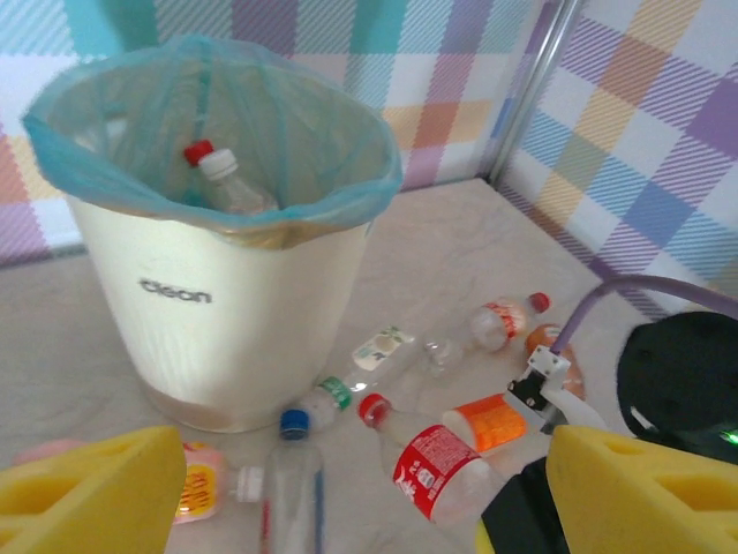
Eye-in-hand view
The camera depth at the pink bottle at pixel x=209, y=485 is 38.6 cm.
The z-distance from the camera to the spot at pixel x=190, y=136 is 46.9 cm.
Taking depth into account, the spot at pixel x=664, y=76 and the pink bottle at pixel x=209, y=485 are 86.2 cm apart.
From the lens, the spot at pixel x=540, y=241 is about 86.5 cm away.
From where the picture was taken, the spot at pixel x=375, y=387 is about 55.7 cm away.
Relative to the camera, the spot at pixel x=391, y=125 sits at a depth of 80.0 cm.
Measured from the camera, the spot at pixel x=664, y=76 is 72.0 cm away.
